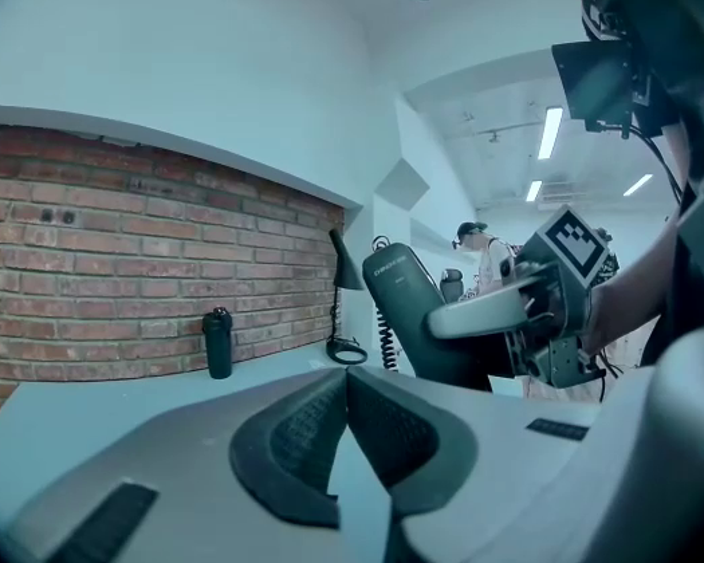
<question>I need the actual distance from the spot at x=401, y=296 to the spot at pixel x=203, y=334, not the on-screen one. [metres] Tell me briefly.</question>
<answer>About 0.646 m, straight-line.</answer>
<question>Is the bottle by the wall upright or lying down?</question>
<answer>The bottle is standing upright.</answer>
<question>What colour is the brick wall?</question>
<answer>Reddish brown</answer>
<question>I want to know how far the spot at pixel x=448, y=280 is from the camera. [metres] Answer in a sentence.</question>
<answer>It's roughly 2.519 m from the lens.</answer>
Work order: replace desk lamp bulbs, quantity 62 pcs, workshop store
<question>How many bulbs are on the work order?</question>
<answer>62 pcs</answer>
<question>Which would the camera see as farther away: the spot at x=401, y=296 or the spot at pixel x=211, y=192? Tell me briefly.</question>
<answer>Looks like the spot at pixel x=211, y=192.</answer>
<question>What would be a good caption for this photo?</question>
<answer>Gripper's view of a workspace with a brick wall</answer>
